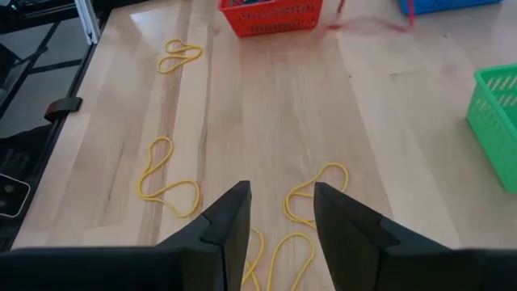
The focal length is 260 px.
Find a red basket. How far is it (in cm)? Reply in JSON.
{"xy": [280, 15], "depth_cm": 37.3}
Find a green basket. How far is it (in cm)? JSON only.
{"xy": [493, 108], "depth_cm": 22.2}
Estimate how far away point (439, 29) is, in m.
0.346
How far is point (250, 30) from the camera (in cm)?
40.0
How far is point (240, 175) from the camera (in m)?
0.293
